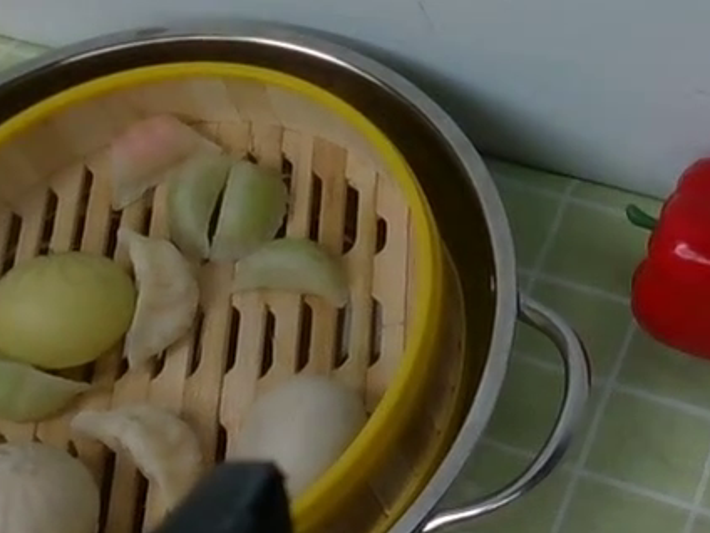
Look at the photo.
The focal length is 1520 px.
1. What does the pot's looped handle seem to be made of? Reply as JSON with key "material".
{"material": "metal"}
2. Checking: how far is the point at <687, 429> from my camera right now? Use cm.
~59.5 centimetres.
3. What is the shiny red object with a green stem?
a red bell pepper
4. Find how much deeper the point at <613, 297> is than the point at <39, 478> in this image. Use cm.
~10.8 centimetres.
5. Between the pot @ <488, 262> and the point at <687, 429>, what's the distance? Use cm.
~10.9 centimetres.
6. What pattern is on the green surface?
a grid of square tiles
